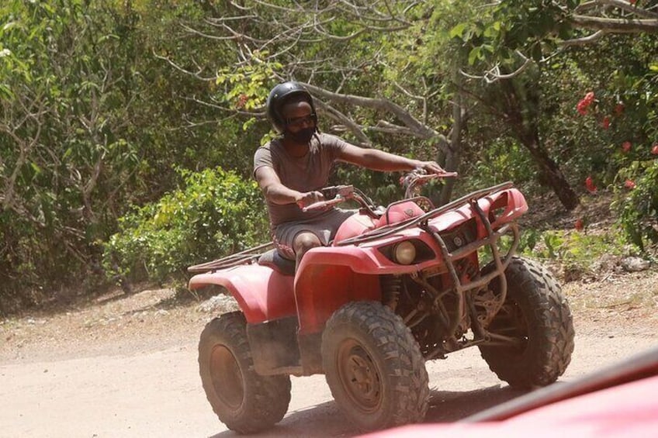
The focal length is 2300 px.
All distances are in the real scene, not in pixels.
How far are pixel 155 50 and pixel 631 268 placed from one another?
62.3 ft

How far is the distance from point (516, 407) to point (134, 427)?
40.9ft

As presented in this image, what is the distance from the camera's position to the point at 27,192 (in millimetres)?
35156

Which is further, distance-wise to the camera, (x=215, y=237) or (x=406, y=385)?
(x=215, y=237)

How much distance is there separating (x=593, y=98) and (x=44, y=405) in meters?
8.09

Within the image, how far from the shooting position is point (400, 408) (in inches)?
414

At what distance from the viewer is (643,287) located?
1842 cm

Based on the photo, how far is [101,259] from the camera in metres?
40.0

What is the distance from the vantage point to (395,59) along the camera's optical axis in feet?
94.1

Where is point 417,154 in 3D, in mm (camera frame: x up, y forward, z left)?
(953, 34031, -1304)

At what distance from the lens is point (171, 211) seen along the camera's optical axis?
99.5 feet

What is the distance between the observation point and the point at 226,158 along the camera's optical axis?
3891 centimetres

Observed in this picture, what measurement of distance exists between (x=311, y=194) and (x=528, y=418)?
8982 millimetres

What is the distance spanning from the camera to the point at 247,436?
519 inches

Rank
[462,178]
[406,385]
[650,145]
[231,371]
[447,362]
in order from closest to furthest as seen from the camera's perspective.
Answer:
[406,385], [231,371], [447,362], [650,145], [462,178]

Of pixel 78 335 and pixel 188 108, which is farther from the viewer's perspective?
pixel 188 108

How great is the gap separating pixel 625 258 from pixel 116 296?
1648 cm

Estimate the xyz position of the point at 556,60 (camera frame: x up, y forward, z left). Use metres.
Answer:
(2.08, 30.19, -2.99)

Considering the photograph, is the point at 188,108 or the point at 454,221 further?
the point at 188,108

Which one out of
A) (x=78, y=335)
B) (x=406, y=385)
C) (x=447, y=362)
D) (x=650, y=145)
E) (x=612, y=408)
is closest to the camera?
(x=612, y=408)

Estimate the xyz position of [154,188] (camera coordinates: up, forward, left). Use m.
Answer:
(0.54, 41.31, 3.13)

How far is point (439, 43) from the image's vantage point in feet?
81.1

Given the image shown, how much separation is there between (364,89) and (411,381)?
23743 millimetres
